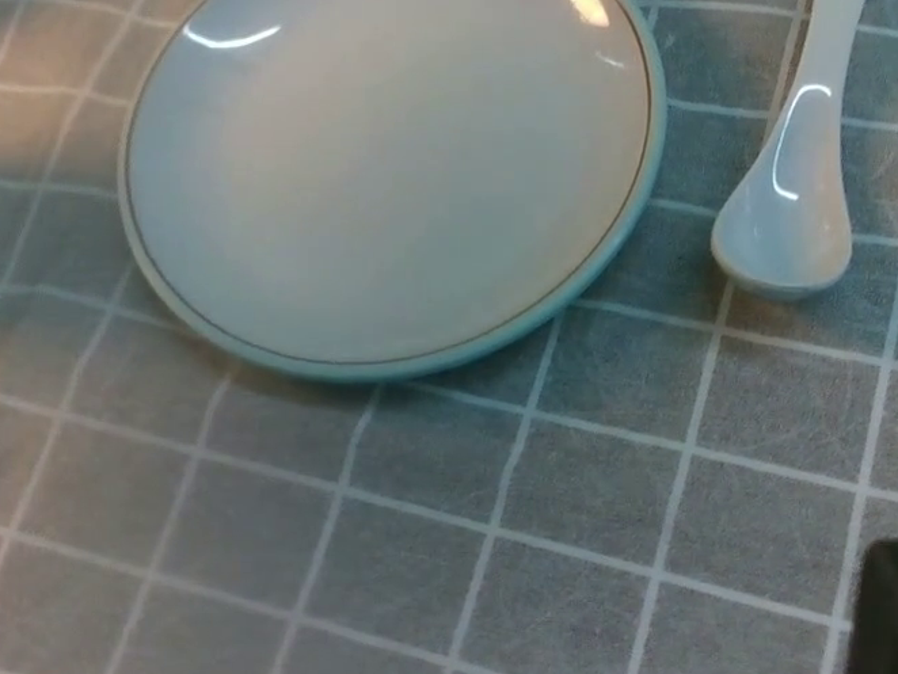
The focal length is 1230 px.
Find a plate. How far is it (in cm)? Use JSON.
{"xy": [388, 143], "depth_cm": 41.5}
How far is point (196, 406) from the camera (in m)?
0.39
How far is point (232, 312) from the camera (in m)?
0.39
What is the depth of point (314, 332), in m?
0.38
